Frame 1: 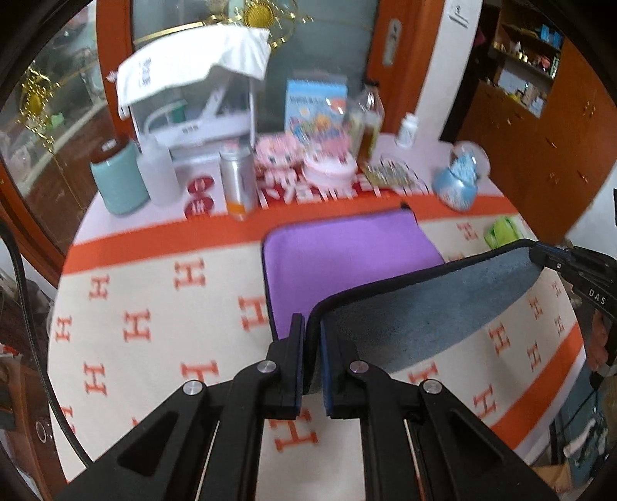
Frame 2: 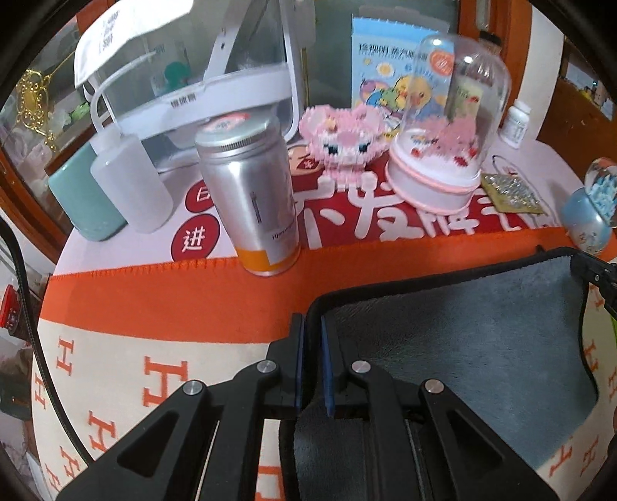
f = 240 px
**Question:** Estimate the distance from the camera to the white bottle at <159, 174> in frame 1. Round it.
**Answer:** Approx. 33 centimetres

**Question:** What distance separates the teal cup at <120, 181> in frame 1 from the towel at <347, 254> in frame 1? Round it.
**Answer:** Approx. 41 centimetres

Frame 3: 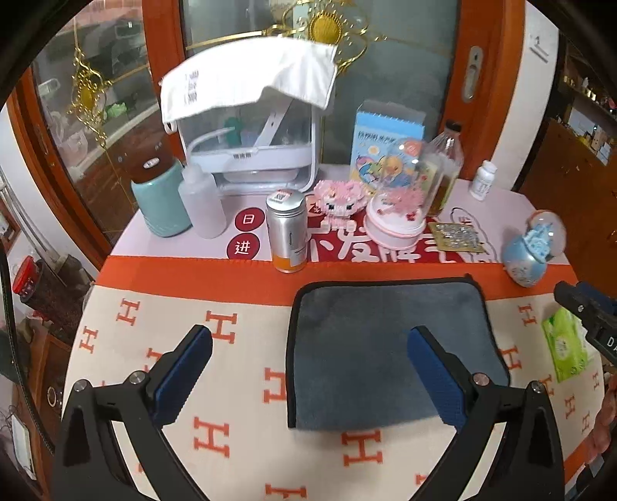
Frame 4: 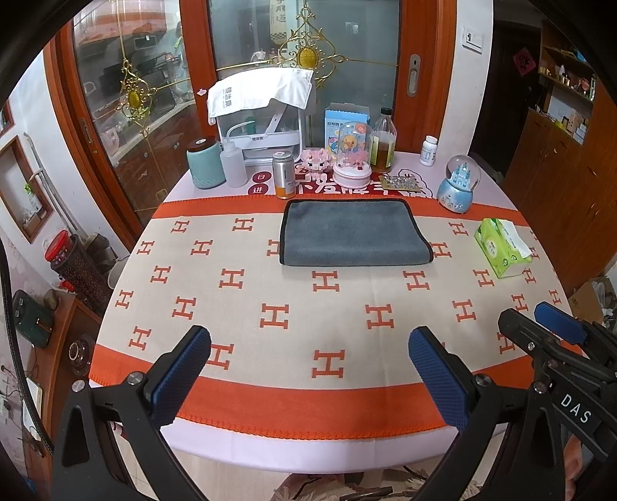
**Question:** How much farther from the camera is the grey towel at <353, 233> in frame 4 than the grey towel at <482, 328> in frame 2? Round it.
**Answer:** 34 centimetres

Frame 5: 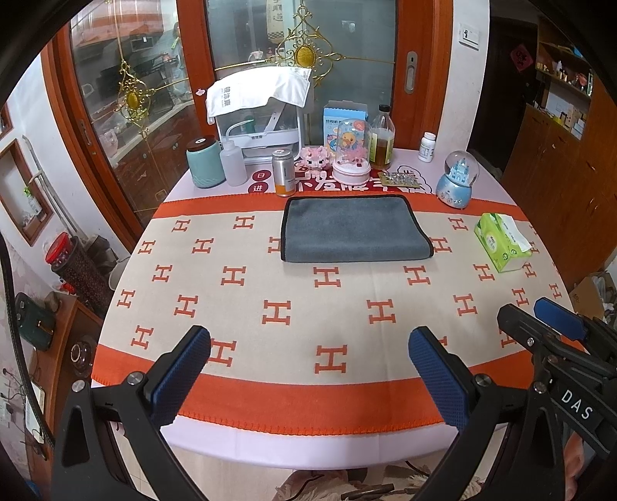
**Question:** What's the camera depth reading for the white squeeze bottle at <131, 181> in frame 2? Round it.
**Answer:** Approx. 18 centimetres

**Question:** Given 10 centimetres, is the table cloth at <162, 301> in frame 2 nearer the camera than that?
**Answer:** No

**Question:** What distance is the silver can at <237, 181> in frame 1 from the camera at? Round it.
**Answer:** Approx. 32 centimetres

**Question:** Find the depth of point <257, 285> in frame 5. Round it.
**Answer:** Approx. 42 centimetres

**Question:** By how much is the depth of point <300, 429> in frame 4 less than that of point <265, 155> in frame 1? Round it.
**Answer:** 12 centimetres

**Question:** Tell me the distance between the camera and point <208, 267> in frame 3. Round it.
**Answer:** Approx. 35 centimetres

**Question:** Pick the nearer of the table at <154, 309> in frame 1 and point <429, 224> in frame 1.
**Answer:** The table at <154, 309> in frame 1

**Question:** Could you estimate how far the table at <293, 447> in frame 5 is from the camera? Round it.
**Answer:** Approx. 25 centimetres

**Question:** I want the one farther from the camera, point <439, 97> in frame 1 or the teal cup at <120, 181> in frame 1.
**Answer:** Point <439, 97> in frame 1

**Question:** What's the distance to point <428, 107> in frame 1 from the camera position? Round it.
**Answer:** Approx. 58 centimetres

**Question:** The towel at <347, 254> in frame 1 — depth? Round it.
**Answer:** Approx. 34 centimetres

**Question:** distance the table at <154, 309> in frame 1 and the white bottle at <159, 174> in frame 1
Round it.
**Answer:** Approx. 23 centimetres

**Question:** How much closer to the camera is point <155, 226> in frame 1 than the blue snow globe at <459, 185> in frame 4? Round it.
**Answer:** 15 centimetres

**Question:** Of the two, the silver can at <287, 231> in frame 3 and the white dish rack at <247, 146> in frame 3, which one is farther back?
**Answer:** The white dish rack

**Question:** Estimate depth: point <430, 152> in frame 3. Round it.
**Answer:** Approx. 35 centimetres

